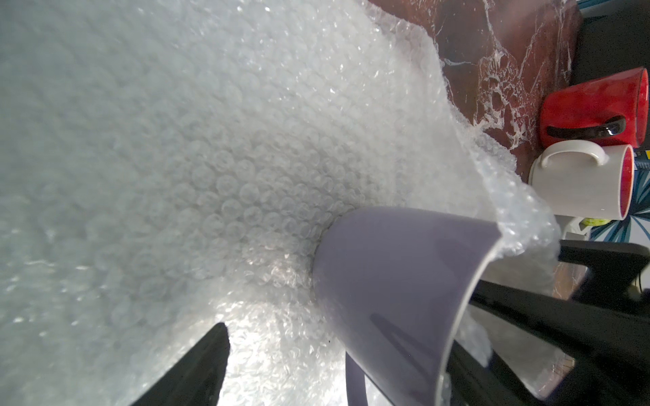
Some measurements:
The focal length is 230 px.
left or right of the jaws: the white mug
Reply in plain English.
Answer:
The side of the gripper that the white mug is on is the right.
From the tips of the fingers, how far forward along the approach axis is the white mug? Reply in plain English.
Answer:
Along where the gripper points, the separation between its tips and the white mug is 7.7 inches.
